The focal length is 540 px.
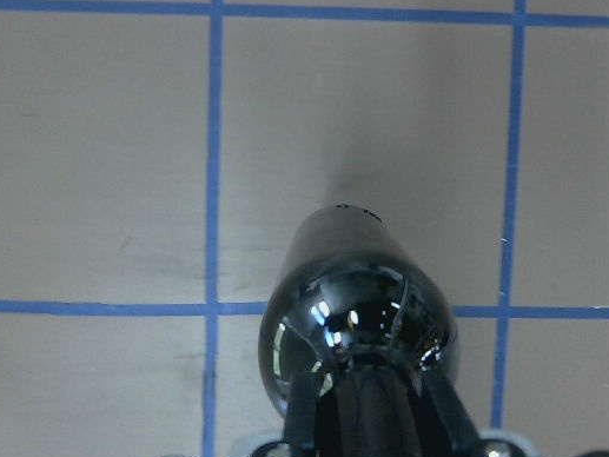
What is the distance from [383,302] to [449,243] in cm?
27.7

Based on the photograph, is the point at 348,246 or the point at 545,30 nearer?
the point at 348,246

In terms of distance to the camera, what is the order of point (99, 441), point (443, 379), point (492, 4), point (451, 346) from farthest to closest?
1. point (99, 441)
2. point (492, 4)
3. point (451, 346)
4. point (443, 379)

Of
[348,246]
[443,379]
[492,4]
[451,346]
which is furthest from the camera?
[492,4]

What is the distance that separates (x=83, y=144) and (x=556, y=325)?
1.358 feet

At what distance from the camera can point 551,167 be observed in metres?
0.44

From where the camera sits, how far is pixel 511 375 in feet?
1.50

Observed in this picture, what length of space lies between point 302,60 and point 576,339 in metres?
0.33

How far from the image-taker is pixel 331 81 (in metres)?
0.43

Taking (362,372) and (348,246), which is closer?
(362,372)

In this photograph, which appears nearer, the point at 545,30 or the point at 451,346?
the point at 451,346

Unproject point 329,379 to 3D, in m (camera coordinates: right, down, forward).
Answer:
(0.007, 0.044, 0.159)

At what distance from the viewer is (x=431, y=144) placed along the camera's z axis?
0.43 metres

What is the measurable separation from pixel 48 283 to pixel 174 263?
10.2 centimetres

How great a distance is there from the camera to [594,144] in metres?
0.43

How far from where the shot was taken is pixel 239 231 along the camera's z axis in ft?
1.46

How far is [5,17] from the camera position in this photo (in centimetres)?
42.7

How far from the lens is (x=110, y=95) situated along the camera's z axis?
1.419ft

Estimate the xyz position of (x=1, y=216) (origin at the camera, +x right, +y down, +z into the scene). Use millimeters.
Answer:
(-241, -10, 444)

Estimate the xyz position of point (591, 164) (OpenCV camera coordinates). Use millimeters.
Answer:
(236, -53, 436)

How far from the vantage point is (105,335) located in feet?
1.49

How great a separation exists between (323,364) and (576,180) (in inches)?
13.90

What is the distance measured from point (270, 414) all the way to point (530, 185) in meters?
0.29
